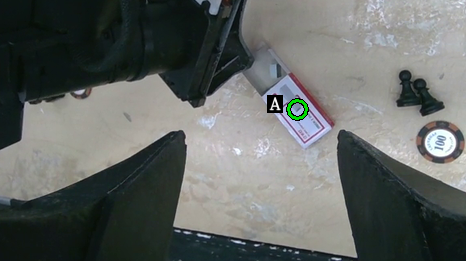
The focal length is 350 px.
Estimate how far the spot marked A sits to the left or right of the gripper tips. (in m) right: 0.037m
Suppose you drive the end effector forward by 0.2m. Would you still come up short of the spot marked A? no
